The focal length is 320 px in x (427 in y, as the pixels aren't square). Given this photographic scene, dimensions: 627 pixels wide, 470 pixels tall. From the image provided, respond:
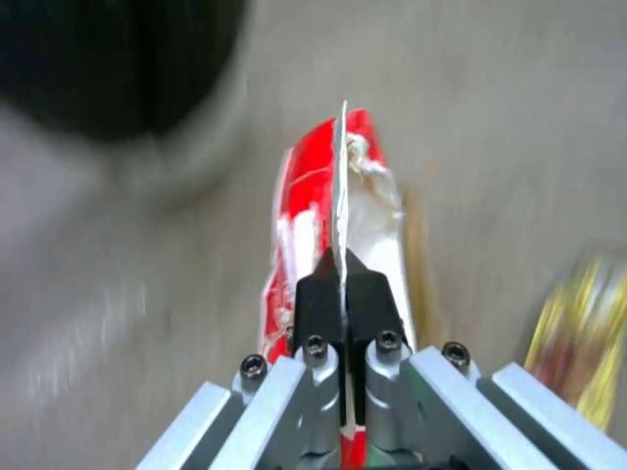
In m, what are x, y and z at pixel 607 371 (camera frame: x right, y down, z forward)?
(0.273, 0.098, 0.297)

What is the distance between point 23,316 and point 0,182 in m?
0.221

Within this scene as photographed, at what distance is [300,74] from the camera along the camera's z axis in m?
0.566

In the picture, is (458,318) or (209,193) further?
(209,193)

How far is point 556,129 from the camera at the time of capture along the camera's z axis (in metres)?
0.465

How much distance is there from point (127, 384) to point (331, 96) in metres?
0.413

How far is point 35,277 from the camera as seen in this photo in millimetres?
398

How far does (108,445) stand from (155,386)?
5.3cm

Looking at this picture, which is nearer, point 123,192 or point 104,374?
point 104,374

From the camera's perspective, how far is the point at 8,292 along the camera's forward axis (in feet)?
1.278

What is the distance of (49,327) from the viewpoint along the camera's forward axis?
0.363 meters

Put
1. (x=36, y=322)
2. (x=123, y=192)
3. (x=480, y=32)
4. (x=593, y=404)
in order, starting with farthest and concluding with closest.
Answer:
(x=480, y=32)
(x=123, y=192)
(x=36, y=322)
(x=593, y=404)

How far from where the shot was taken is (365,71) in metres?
0.558

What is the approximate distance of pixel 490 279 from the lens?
0.360m

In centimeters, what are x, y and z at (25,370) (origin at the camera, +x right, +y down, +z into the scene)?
(-30.7, 11.1, 34.0)

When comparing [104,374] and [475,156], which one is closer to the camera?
[104,374]

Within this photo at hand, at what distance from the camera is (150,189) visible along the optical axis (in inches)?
17.82

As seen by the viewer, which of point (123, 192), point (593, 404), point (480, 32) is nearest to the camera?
point (593, 404)

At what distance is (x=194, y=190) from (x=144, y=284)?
0.385 feet

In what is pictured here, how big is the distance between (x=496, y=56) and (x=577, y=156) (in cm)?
19.7

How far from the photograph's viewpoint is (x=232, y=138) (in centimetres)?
49.6

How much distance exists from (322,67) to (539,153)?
0.353 meters

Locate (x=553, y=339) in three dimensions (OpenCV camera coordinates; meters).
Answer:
(0.235, 0.079, 0.312)
